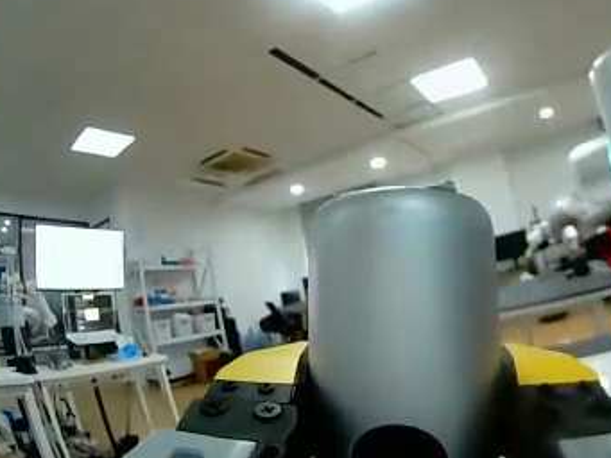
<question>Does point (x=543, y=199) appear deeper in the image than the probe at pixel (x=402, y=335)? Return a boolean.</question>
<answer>True</answer>
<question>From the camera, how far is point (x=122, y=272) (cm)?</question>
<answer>~216 centimetres.</answer>
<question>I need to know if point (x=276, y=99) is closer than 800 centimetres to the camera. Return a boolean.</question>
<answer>True</answer>
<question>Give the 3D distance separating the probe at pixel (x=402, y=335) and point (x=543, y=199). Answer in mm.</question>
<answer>~4967 millimetres.</answer>
